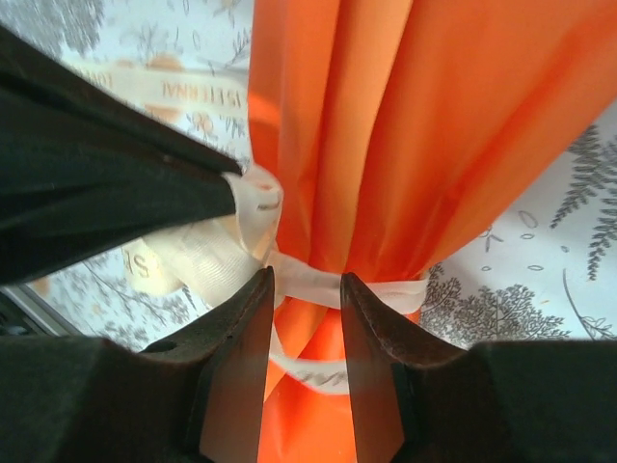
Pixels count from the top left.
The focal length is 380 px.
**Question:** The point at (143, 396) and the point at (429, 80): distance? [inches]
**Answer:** The distance of the point at (143, 396) from the point at (429, 80) is about 5.6 in.

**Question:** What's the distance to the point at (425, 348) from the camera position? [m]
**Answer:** Looking through the camera, the point at (425, 348) is about 0.074 m away.

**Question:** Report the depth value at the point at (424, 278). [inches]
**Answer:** The z-distance from the camera to the point at (424, 278) is 6.3 in.

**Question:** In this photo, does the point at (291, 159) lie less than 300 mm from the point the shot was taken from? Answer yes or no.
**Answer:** yes

